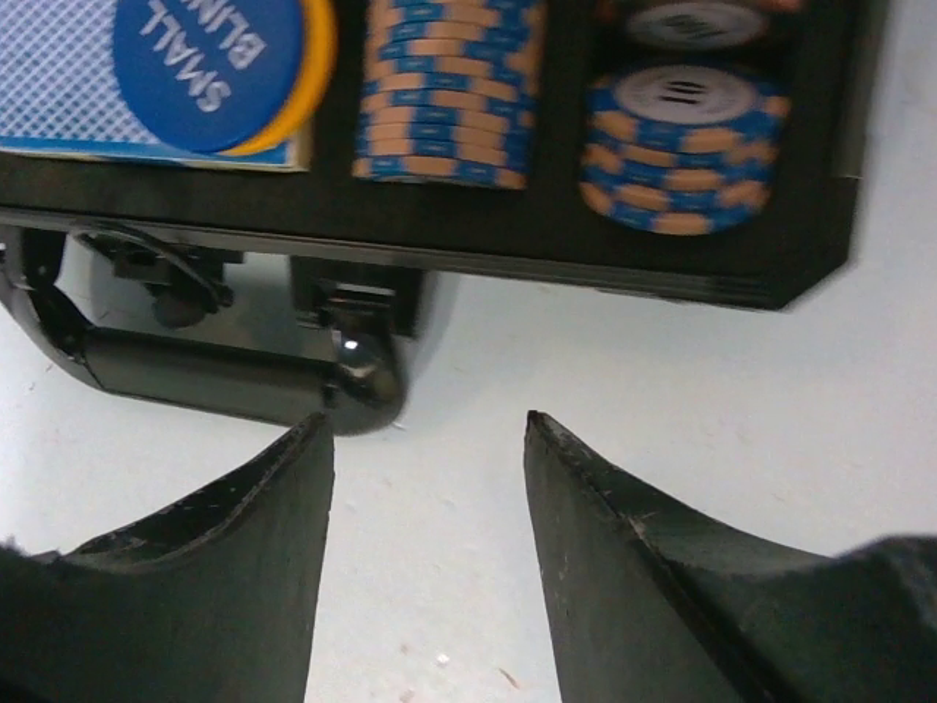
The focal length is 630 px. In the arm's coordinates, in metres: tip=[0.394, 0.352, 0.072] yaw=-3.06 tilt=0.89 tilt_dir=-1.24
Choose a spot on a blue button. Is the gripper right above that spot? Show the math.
Blue button: pixel (207, 51)
Spot straight below the gripper: (476, 403)
Error right in the picture ≈ -0.044 m
Error up in the picture ≈ 0.085 m
Picture right, in the arm's axes = (cos(yaw), sin(yaw)) = (cos(-3.06), sin(-3.06)) = (-0.997, -0.082)
Picture up, in the arm's axes = (-sin(yaw), cos(yaw)) = (0.082, -0.997)
Move = error right · picture right + error up · picture up = -0.044 · (-0.997, -0.082) + 0.085 · (0.082, -0.997) = (0.051, -0.081) m
Goal = tip + move = (0.394, 0.352) + (0.051, -0.081) = (0.445, 0.271) m
Distance to move = √(0.051² + (-0.081)²) = 0.096 m
Lined up (within 0.02 m)? 0.096 ≥ 0.02, so no
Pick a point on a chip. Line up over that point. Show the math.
Chip: pixel (694, 109)
Spot straight below the gripper: (476, 403)
Error right in the picture ≈ 0.058 m
Error up in the picture ≈ 0.069 m
Picture right, in the arm's axes = (cos(yaw), sin(yaw)) = (cos(-3.06), sin(-3.06)) = (-0.997, -0.082)
Picture up, in the arm's axes = (-sin(yaw), cos(yaw)) = (0.082, -0.997)
Move = error right · picture right + error up · picture up = 0.058 · (-0.997, -0.082) + 0.069 · (0.082, -0.997) = (-0.052, -0.074) m
Goal = tip + move = (0.394, 0.352) + (-0.052, -0.074) = (0.342, 0.278) m
Distance to move = √((-0.052)² + (-0.074)²) = 0.090 m
Lined up to begin with (within 0.02 m)? 0.090 ≥ 0.02, so no
